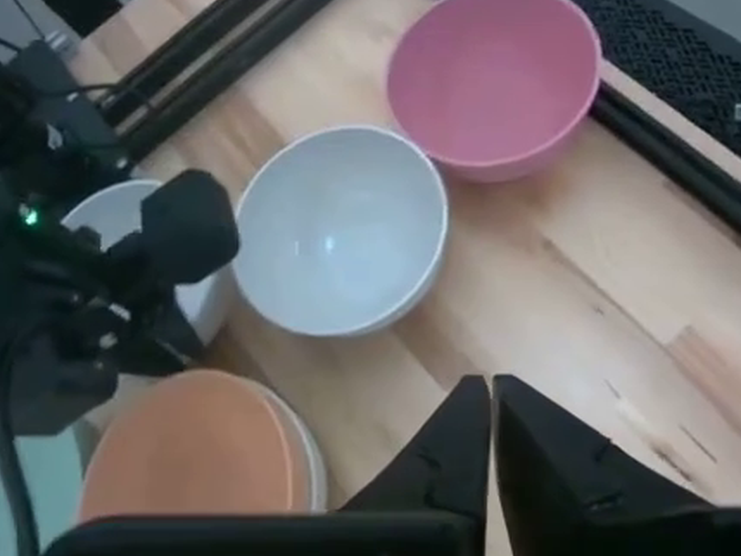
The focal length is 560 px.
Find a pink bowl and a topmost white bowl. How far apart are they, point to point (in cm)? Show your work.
Pink bowl: at (494, 63), depth ≈ 44.2 cm
Topmost white bowl: at (341, 211), depth ≈ 43.0 cm
Gap across the image ≈ 16.8 cm
Depth gap = 44.2 - 43.0 = 1.2 cm
Distance = sqrt(gap across the image^2 + depth gap^2) = sqrt(16.8^2 + 1.2^2) = 16.8 cm
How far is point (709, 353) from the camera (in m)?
0.372
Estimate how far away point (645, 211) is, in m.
0.410
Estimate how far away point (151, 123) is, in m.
0.511
